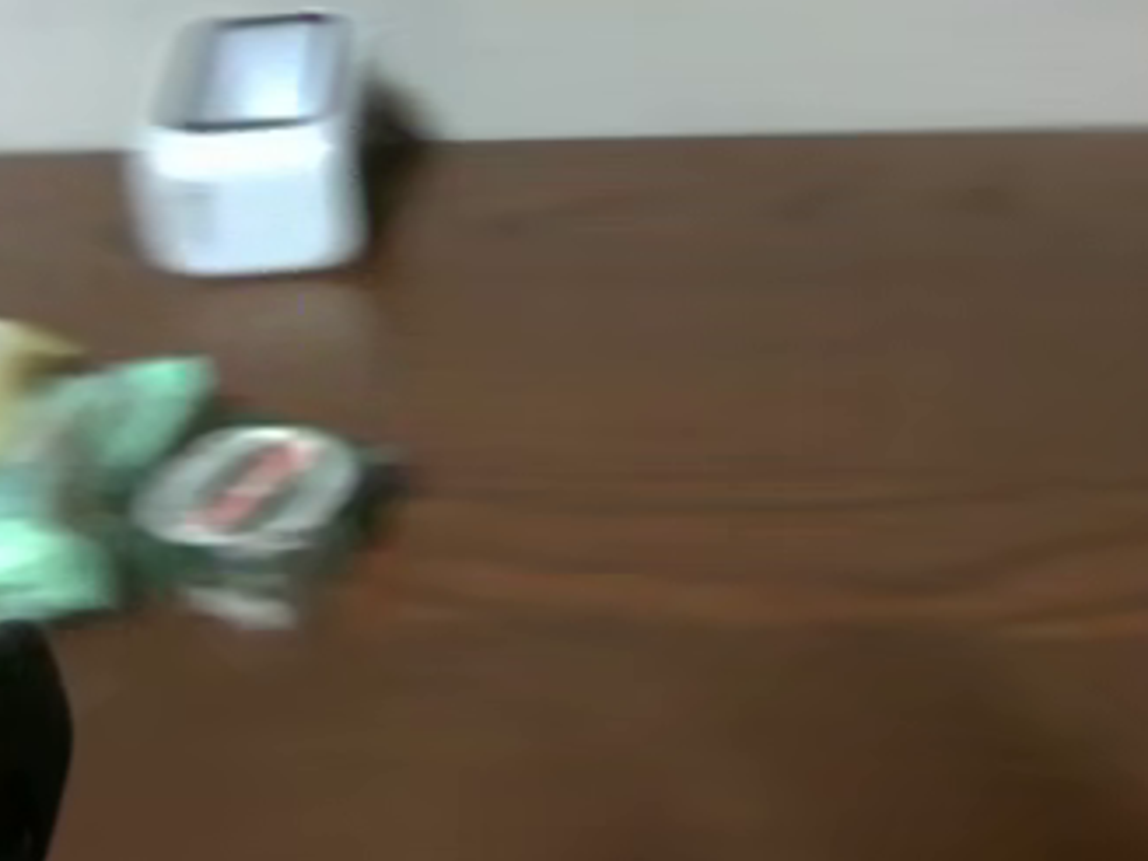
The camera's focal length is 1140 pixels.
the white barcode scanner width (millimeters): 97
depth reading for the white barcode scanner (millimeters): 486
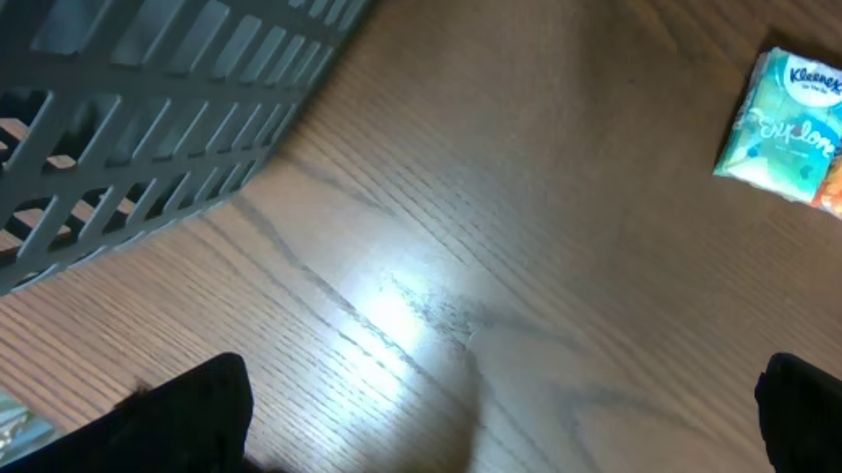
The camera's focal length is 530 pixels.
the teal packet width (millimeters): 54
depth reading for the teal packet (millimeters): 281
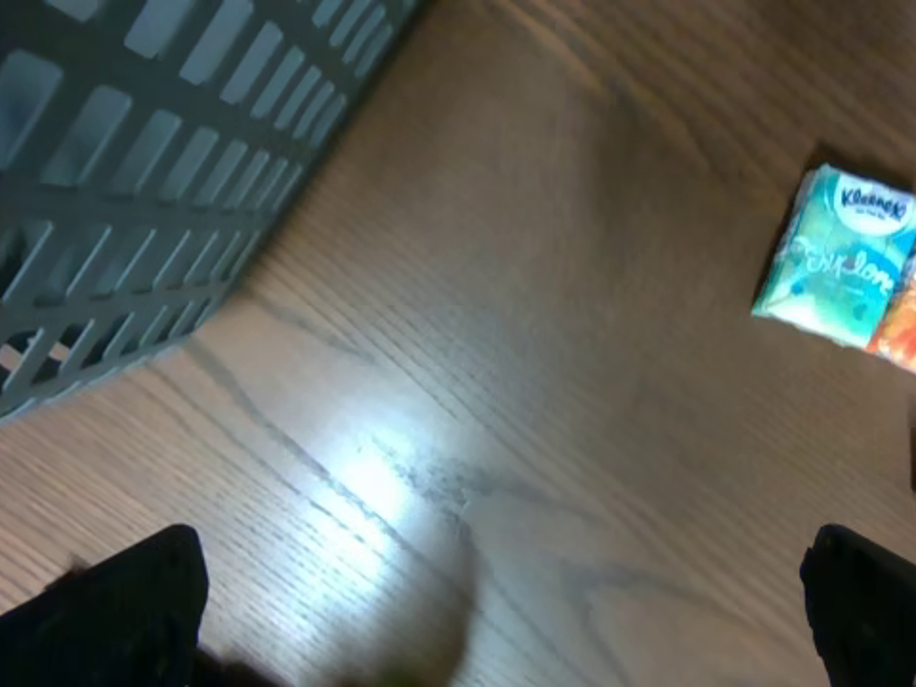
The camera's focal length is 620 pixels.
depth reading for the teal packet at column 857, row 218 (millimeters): 281
